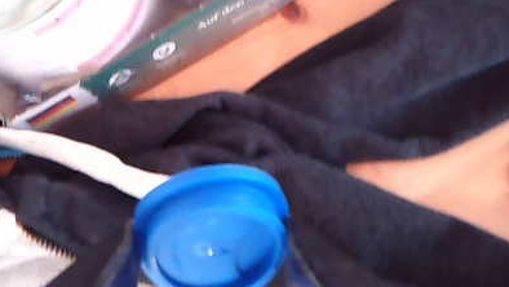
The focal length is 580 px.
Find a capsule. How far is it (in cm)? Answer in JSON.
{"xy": [211, 232], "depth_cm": 11.3}
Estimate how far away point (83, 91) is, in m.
0.29
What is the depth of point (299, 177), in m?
0.26
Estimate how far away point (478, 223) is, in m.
0.27
